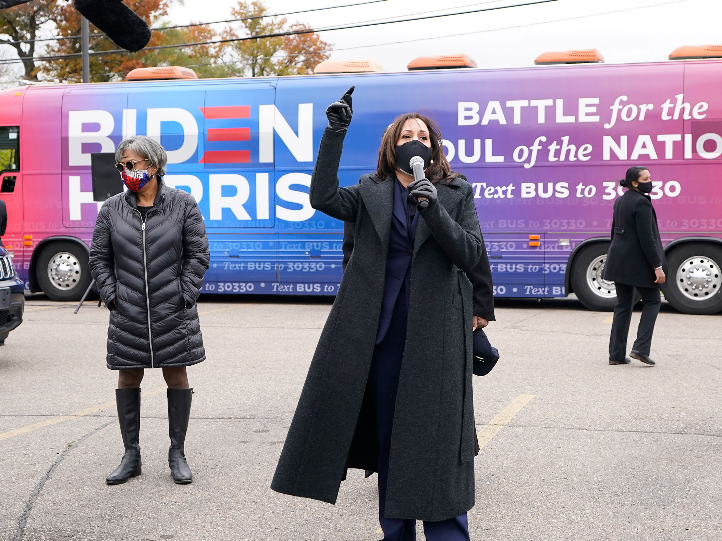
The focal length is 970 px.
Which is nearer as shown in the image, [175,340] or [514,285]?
[175,340]

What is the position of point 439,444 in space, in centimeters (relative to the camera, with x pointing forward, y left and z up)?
(347, -28, -63)

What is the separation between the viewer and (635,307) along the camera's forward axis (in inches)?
571

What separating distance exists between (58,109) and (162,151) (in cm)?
1168

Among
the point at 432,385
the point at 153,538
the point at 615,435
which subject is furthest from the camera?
the point at 615,435

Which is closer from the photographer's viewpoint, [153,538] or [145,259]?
[153,538]

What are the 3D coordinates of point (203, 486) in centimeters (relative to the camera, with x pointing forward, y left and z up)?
(499, 80, -110)

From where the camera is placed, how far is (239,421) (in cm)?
657

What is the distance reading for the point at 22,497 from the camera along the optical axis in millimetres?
4824

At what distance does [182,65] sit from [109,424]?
4126cm

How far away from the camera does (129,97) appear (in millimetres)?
15787

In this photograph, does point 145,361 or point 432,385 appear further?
point 145,361

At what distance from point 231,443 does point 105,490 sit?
3.65 ft

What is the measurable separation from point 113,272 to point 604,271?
502cm

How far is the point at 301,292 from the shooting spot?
49.3 ft

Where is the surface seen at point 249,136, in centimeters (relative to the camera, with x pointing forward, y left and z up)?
(1516, 172, 207)

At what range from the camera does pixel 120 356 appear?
5.10m

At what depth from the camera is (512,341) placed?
34.6 feet

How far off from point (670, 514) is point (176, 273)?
2.76 metres

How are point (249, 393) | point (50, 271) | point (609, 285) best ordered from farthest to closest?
point (50, 271), point (609, 285), point (249, 393)

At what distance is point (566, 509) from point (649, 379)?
3826mm

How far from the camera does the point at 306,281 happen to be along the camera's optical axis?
49.1 ft

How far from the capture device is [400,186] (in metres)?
3.67
